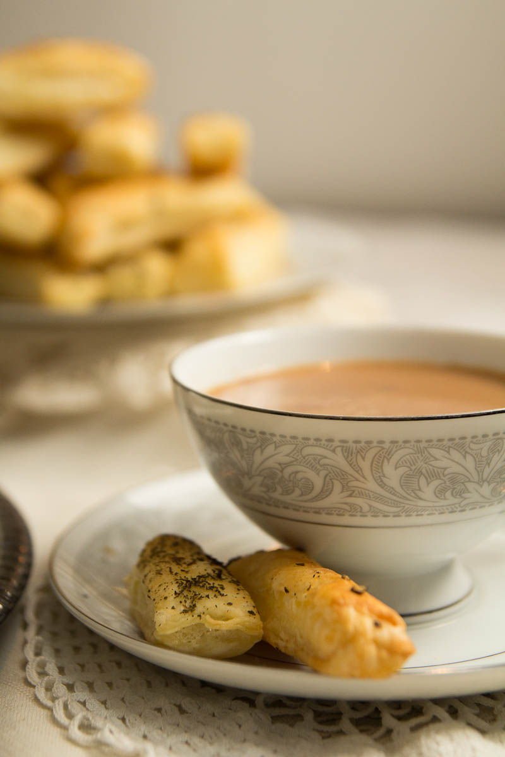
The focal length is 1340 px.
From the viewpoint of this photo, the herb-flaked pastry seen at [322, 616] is 31.0 centimeters away.
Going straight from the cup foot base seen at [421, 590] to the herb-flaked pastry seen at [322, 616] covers 5.7 centimeters.
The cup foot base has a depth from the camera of 35.9 centimeters.
